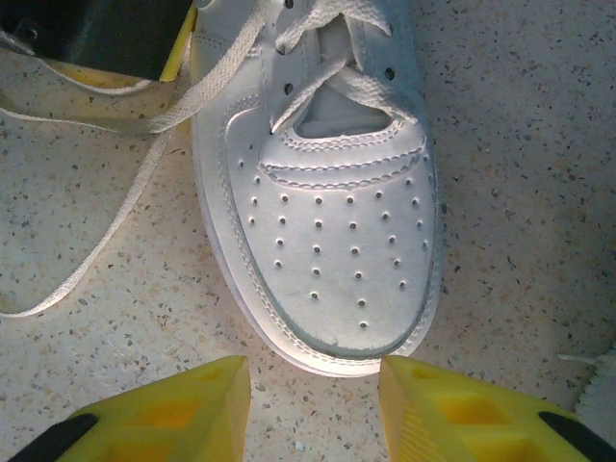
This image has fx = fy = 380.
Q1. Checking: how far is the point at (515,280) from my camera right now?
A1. 17.7 centimeters.

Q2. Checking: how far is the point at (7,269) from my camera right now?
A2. 17.4 centimeters.

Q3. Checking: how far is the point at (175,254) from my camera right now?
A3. 17.6 centimeters.

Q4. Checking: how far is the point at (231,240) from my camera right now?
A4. 13.3 centimeters.

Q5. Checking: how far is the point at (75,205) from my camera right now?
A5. 17.9 centimeters.

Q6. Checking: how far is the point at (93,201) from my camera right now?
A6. 18.0 centimeters.

